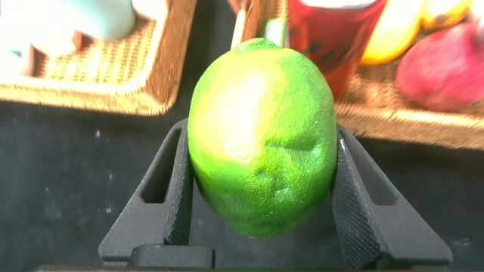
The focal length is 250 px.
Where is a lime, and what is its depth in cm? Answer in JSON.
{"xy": [263, 136], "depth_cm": 8.6}
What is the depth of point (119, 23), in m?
0.282
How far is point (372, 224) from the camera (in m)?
0.082
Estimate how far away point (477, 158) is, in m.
0.231
